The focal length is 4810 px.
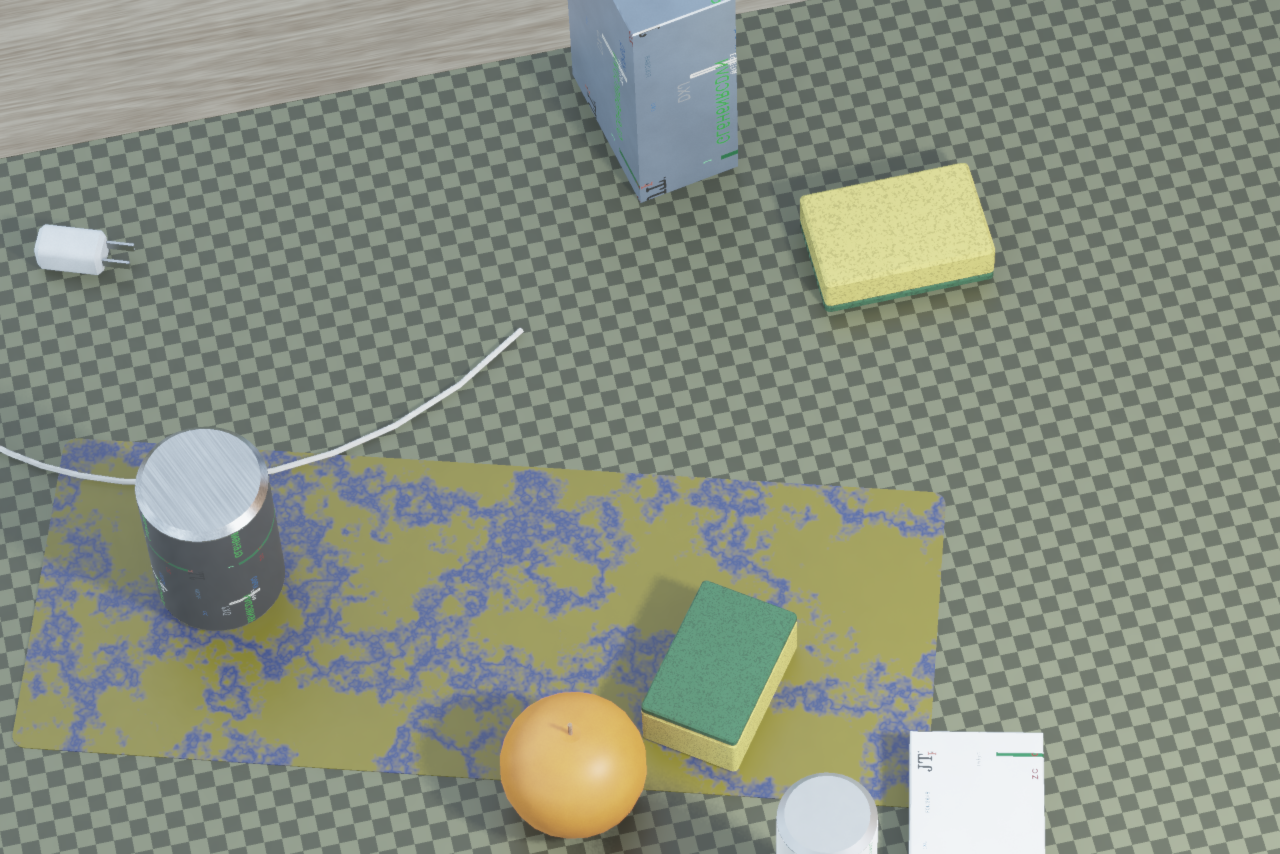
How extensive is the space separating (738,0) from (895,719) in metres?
1.42

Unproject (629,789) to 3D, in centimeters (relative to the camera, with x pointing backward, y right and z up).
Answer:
(-261.9, -0.6, -19.7)

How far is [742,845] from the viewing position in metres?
2.66

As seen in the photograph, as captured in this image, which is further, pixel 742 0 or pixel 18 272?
pixel 742 0

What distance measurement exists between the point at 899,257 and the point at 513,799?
422 mm

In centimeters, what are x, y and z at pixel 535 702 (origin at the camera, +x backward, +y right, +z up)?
(-264.6, -5.7, -15.2)

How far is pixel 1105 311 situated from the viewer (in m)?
2.83

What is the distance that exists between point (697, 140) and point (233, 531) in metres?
0.40

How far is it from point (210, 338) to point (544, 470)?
22.0cm

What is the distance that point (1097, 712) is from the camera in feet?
8.84

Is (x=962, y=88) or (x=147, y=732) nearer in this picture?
(x=147, y=732)

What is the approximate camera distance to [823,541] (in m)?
2.75

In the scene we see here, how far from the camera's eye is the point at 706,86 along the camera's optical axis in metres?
2.81

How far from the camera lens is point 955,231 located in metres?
2.83

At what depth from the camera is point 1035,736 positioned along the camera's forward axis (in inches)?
104.45

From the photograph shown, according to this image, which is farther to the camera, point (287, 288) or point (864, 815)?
point (287, 288)

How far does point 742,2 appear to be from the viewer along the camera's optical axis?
157.86 inches
